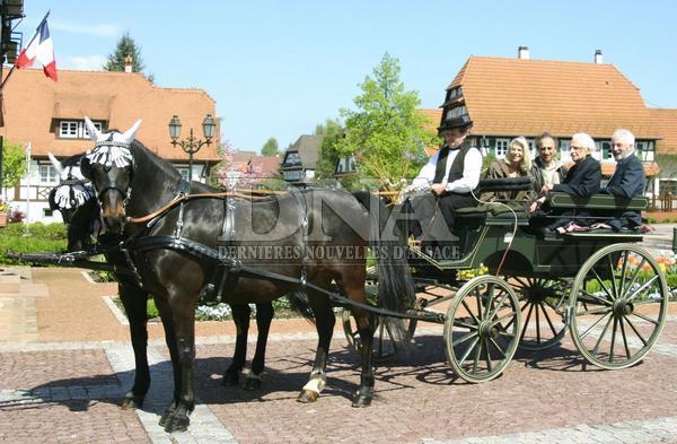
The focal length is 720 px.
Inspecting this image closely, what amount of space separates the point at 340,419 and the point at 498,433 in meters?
1.32

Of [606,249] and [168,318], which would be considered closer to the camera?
[168,318]

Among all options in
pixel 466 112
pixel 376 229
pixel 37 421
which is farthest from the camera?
pixel 466 112

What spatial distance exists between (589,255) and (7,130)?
41450 mm

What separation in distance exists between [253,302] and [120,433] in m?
1.58

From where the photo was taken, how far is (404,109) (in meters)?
41.3

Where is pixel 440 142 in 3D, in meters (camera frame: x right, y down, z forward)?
(6.11, -4.72, 43.19)

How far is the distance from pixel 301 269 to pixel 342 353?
286 centimetres

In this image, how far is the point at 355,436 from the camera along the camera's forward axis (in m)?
5.63

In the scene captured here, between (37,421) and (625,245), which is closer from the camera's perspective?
(37,421)

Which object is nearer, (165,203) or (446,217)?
(165,203)

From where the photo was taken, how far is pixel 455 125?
291 inches

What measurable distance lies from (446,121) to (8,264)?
668 inches

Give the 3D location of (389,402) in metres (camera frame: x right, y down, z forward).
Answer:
(0.48, 1.68, 6.70)

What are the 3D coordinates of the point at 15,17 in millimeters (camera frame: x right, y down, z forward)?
(-9168, -5792, 20484)

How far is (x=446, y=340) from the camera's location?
6910 millimetres

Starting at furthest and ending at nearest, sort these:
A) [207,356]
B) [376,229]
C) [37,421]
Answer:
1. [207,356]
2. [376,229]
3. [37,421]

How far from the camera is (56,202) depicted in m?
5.85

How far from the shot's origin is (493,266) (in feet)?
26.5

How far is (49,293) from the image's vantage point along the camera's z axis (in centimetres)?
1447

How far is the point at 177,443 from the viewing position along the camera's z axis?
215 inches

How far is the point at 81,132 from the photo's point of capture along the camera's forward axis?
44.2 metres

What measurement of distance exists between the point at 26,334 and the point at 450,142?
20.7ft
